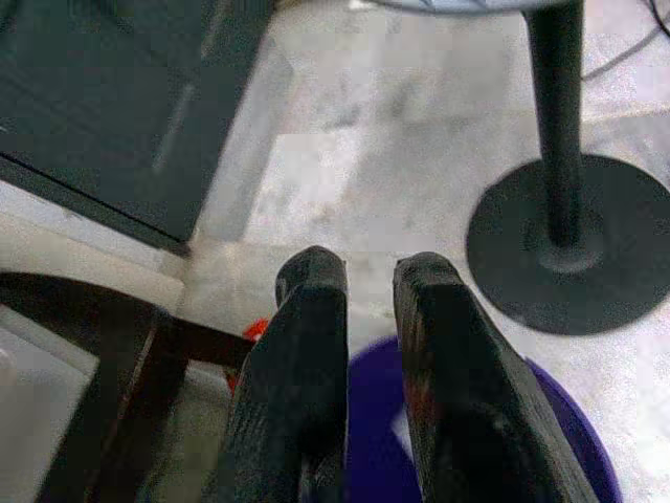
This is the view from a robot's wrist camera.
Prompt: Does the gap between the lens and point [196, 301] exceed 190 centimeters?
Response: no

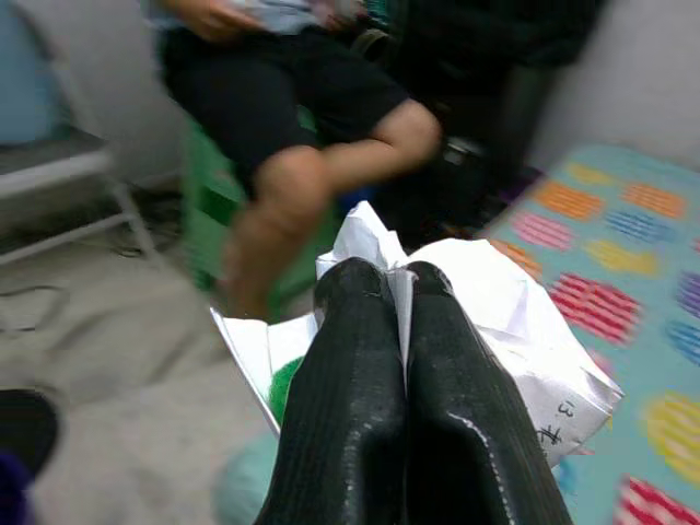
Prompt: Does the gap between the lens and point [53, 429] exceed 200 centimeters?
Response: no

